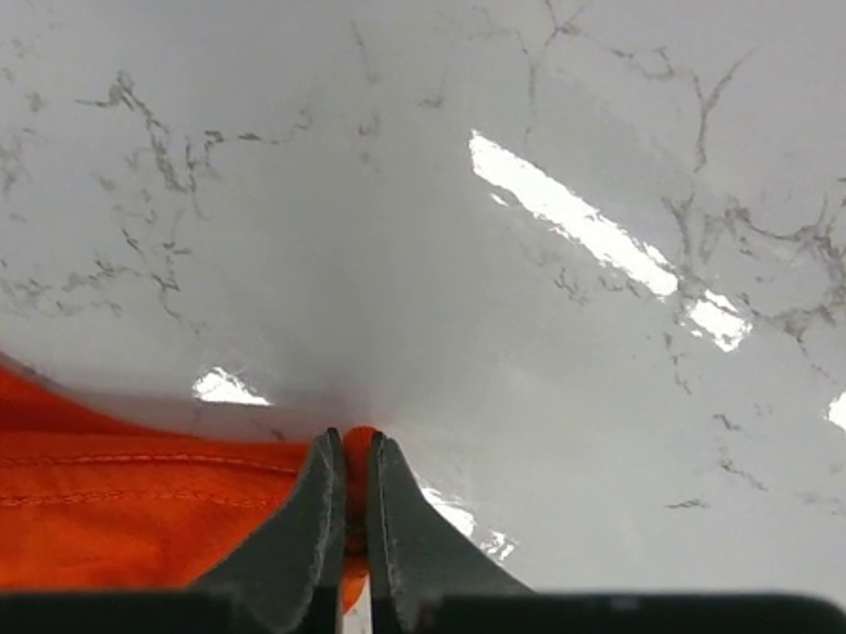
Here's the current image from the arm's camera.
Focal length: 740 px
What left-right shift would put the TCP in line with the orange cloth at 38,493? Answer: Left 6.9 centimetres
